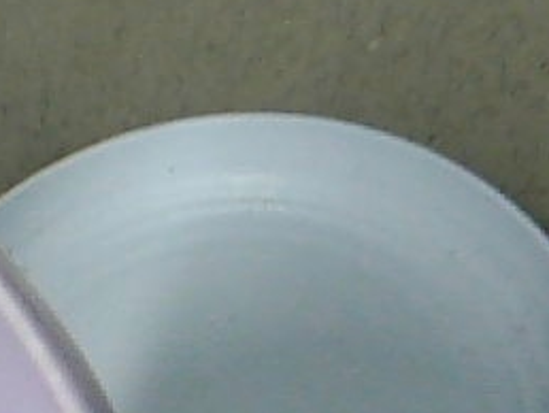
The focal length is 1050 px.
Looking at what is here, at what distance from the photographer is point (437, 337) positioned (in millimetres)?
326

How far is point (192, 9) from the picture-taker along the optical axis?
457 mm

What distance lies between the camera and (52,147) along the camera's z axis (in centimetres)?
41.6

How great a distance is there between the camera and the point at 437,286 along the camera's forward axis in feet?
1.098

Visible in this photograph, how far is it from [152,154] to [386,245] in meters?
0.085

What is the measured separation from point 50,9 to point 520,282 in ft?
0.825

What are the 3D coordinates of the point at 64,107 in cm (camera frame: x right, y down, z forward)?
(-8.5, -4.0, 43.0)

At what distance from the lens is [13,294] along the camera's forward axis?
10.9 cm

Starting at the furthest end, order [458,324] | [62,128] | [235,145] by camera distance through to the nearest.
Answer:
[62,128] > [235,145] > [458,324]

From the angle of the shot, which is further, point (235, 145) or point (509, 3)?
point (509, 3)

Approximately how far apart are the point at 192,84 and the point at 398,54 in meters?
0.081

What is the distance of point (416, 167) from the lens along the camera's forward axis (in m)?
0.352

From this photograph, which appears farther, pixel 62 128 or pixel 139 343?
pixel 62 128

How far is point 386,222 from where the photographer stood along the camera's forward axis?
1.150 ft

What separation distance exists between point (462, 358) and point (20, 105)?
0.216m

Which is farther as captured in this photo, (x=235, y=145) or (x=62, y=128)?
(x=62, y=128)

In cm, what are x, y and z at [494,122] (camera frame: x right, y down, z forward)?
(7.8, -2.9, 39.3)

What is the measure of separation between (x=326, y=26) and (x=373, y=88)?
41 millimetres

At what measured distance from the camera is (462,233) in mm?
339

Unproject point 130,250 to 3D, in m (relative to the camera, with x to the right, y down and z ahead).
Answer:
(-0.047, 0.015, 0.348)

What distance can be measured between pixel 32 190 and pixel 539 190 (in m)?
0.170

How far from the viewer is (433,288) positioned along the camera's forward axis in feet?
1.098

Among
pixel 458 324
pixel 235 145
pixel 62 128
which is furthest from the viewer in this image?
pixel 62 128
